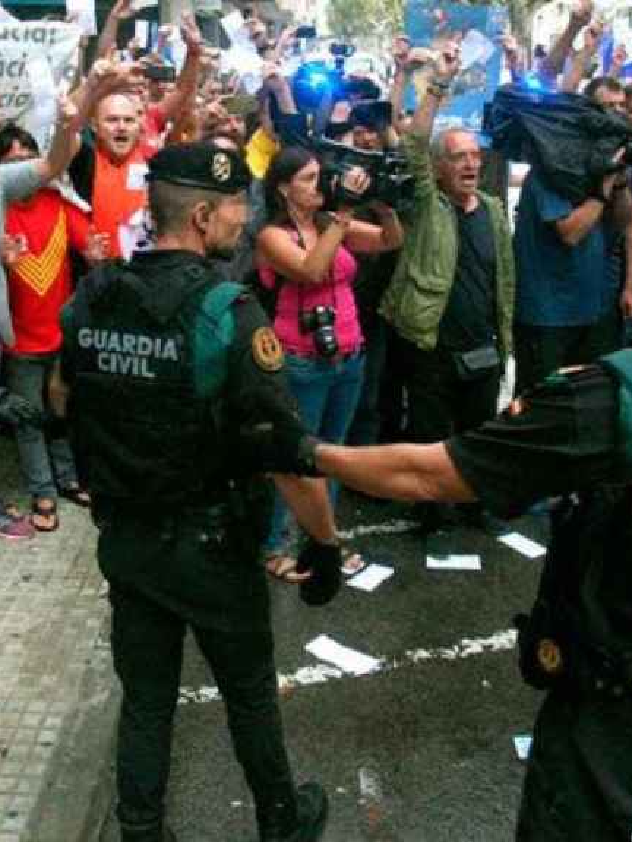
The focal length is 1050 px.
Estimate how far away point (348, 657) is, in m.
4.613
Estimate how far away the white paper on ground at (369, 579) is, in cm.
534.4
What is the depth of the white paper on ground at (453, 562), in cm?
551.2
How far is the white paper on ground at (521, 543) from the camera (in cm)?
574.6
